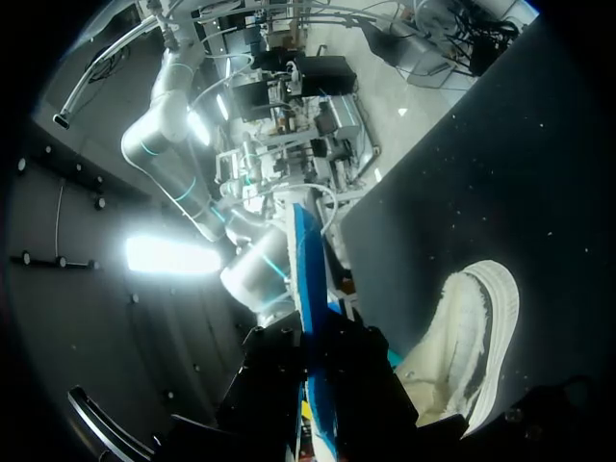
### Estimate depth: the spot at 356,225.
A: 0.55 m B: 0.31 m
A: 0.55 m

### How far from the camera would you say the spot at 166,265 is?
A: 2.13 m B: 1.26 m C: 6.13 m D: 3.62 m
A: 2.13 m

### Which of the spot at 353,179 or the spot at 420,311 is the shorter distance from the camera?
A: the spot at 353,179 B: the spot at 420,311
B: the spot at 420,311

### Seen from the camera, which is farther off, the spot at 451,318 or the spot at 189,296?
A: the spot at 451,318 B: the spot at 189,296
B: the spot at 189,296

### distance from camera to the spot at 338,150?
A: 2.13 m B: 1.46 m
A: 2.13 m

### Judging from the image, how far is the spot at 420,311 from the spot at 353,179?
A: 2.18 m B: 3.83 m
A: 2.18 m

